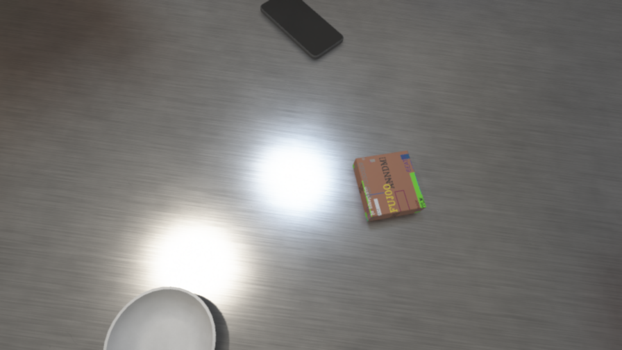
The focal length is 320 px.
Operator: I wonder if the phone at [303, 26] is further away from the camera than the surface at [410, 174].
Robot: yep
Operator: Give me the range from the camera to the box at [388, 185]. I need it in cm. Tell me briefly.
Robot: 43.1 cm.
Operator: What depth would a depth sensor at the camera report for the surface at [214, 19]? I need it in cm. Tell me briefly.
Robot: It's 55.6 cm away.
